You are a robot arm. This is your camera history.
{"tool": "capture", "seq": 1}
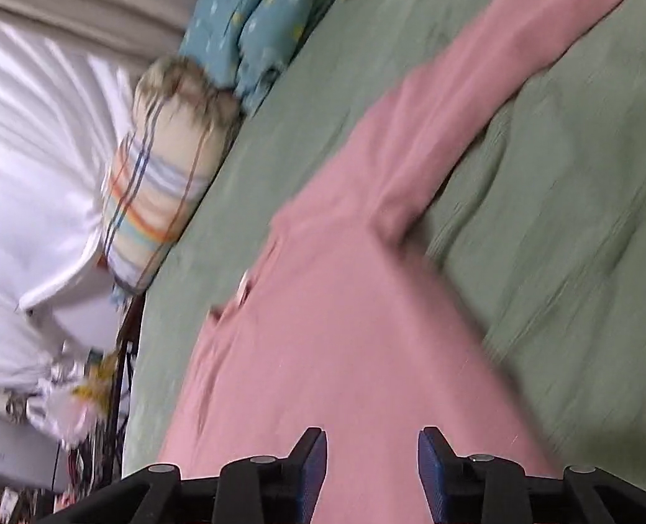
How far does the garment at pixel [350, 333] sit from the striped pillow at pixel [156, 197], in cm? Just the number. 114.2
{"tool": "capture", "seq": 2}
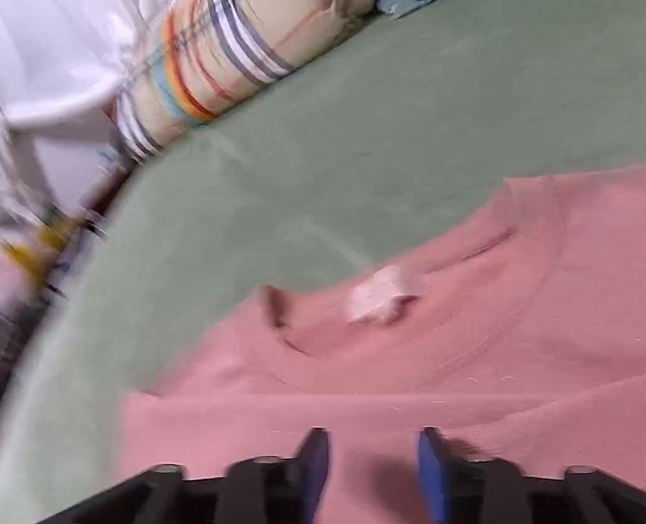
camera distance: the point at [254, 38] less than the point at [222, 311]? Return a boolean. False
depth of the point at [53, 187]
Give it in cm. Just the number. 197.2
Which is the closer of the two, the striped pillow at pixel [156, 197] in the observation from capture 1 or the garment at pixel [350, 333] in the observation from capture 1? garment
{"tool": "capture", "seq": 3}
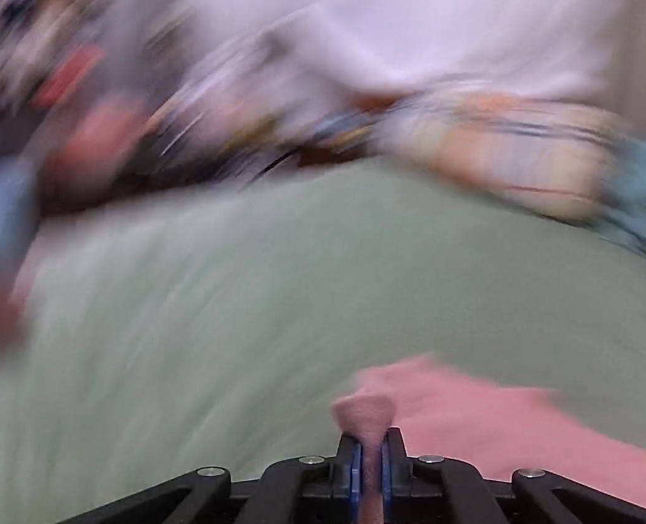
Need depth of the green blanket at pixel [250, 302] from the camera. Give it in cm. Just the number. 47.8
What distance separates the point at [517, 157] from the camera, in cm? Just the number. 117.0
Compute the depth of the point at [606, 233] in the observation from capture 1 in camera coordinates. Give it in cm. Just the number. 19.9
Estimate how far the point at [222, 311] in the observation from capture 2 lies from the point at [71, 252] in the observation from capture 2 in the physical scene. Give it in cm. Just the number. 105.8
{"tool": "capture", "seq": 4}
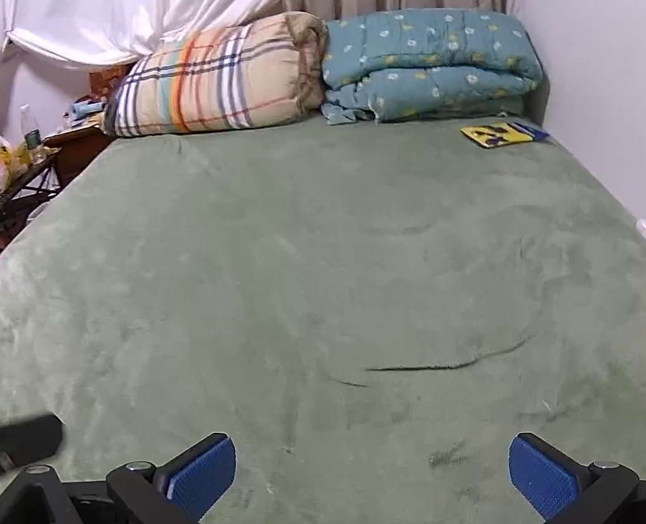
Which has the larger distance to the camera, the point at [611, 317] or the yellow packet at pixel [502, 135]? yellow packet at pixel [502, 135]
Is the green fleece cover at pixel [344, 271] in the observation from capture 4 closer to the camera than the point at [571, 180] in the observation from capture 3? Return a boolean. True
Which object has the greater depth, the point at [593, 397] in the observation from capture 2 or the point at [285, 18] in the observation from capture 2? point at [285, 18] in the observation from capture 2
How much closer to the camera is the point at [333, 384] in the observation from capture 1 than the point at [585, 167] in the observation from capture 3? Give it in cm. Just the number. 73.9
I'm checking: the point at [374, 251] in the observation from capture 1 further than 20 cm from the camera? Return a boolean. True
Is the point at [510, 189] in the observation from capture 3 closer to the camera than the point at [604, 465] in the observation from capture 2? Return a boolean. False
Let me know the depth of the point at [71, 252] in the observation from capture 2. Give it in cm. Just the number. 120.7
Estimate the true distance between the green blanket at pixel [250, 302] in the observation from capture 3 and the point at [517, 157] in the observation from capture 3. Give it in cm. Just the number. 97.9
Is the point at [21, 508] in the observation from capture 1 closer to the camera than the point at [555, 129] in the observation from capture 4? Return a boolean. False
